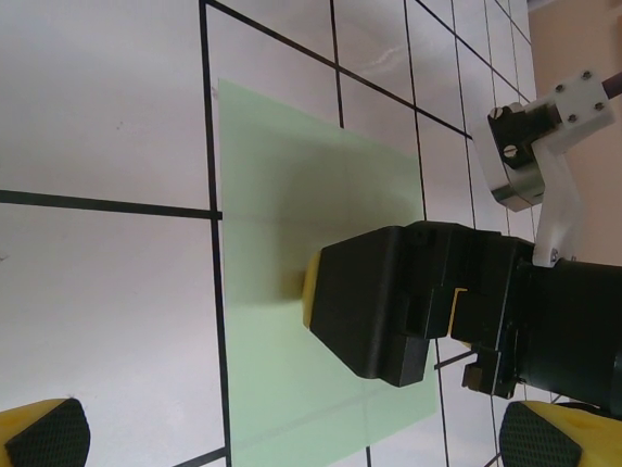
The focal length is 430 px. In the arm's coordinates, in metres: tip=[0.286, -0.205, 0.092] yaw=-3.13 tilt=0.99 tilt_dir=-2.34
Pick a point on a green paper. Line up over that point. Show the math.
Green paper: at (307, 185)
Where the gripper would land: (118, 388)
Offset right in the image ≈ 0.096 m
Offset up in the image ≈ 0.100 m
Image right, in the arm's axes = (cos(yaw), sin(yaw)) = (cos(-3.13), sin(-3.13)) = (-1.000, -0.012)
Image up, in the arm's axes = (-sin(yaw), cos(yaw)) = (0.012, -1.000)
Move = offset right × image right + offset up × image up = 0.096 × (-1.000, -0.012) + 0.100 × (0.012, -1.000) = (-0.095, -0.101) m
Target = tip + move = (0.286, -0.205) + (-0.095, -0.101) = (0.191, -0.306) m
Length of the move = √((-0.095)² + (-0.101)²) = 0.139 m
Lined up to begin with (within 0.02 m)? 0.139 ≥ 0.02, so no
